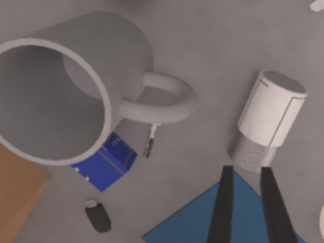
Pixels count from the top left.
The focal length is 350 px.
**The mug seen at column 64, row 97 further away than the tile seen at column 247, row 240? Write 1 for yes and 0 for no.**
0

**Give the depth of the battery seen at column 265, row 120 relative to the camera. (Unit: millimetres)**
212 millimetres

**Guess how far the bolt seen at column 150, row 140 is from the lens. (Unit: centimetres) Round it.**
26 centimetres

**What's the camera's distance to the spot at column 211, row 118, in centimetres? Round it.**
25 centimetres

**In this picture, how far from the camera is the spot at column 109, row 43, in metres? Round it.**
0.19 metres

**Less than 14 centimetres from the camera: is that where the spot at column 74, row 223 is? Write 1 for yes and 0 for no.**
0

